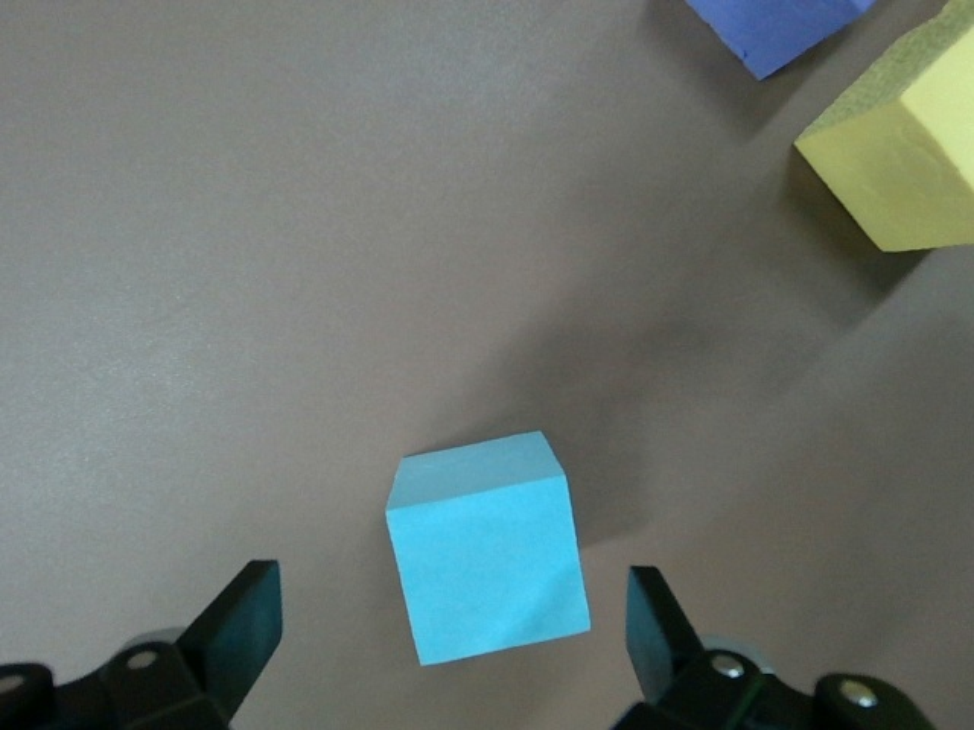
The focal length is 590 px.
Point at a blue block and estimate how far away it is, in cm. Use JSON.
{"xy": [478, 516], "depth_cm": 19.5}
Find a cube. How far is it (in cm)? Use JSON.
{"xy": [891, 148], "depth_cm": 20.4}
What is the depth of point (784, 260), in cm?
25.0
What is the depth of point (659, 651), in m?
0.119
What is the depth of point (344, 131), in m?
0.228
